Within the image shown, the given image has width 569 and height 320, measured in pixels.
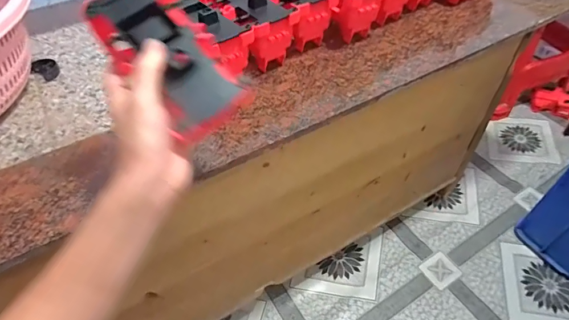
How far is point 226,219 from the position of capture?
63.9cm

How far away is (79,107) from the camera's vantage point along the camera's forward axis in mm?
519

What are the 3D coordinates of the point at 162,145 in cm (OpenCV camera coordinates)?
(-9.6, -1.2, 29.2)

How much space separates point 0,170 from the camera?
440 mm

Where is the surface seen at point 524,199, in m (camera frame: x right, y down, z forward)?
(0.712, 0.118, 1.143)

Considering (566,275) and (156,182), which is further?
(566,275)

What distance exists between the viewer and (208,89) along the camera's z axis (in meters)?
0.315

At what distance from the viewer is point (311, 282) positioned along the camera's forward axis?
3.317 ft

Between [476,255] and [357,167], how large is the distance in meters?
0.521

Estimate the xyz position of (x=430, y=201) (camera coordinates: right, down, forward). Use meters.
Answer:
(0.444, 0.125, 1.166)

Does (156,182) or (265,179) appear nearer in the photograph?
(156,182)

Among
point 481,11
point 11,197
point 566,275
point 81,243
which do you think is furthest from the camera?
point 566,275

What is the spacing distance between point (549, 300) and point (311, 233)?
0.650 meters

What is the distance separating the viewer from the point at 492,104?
2.977 ft

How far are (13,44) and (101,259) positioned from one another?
1.154 feet

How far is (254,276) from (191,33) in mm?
616

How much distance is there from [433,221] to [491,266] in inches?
7.21

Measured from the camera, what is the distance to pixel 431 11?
689mm

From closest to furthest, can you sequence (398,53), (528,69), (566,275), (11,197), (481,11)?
(11,197) → (398,53) → (481,11) → (566,275) → (528,69)

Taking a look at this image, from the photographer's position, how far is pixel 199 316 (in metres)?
0.789

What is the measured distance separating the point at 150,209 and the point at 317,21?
0.396 m

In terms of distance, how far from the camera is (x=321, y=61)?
0.585 m

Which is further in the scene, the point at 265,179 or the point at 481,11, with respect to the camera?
the point at 481,11
